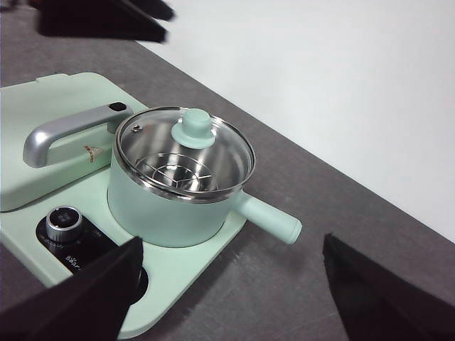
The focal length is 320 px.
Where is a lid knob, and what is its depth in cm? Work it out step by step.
Location: (192, 133)
Endpoints: (193, 109), (193, 148)
Span in the image = 148 − 109 = 39 px
Real span ≈ 4.5 cm
Distance from the camera = focal length × real span ÷ span in the image = 320 × 4.5 ÷ 39 = 36.9 cm
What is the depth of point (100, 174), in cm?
40.8
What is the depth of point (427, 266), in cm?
58.5
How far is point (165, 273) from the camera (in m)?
0.341
